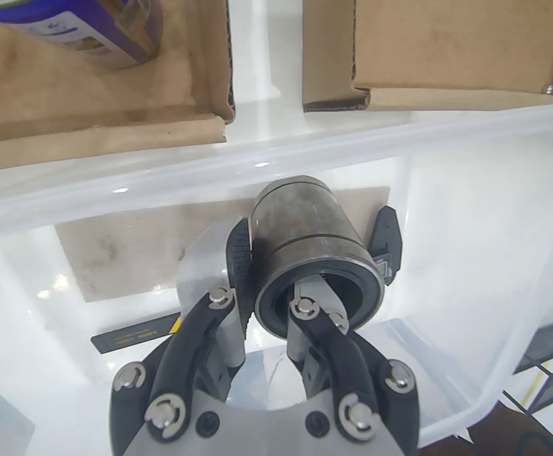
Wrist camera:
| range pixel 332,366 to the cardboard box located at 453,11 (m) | 0.208 |
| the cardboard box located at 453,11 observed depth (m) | 0.155 |
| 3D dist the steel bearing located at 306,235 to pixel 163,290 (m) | 0.116 |
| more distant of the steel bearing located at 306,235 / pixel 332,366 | steel bearing located at 306,235 |
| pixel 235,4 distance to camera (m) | 0.128 |
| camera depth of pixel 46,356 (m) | 0.168 |
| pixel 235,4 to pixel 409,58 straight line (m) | 0.104 |
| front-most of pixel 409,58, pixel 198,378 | pixel 198,378 |
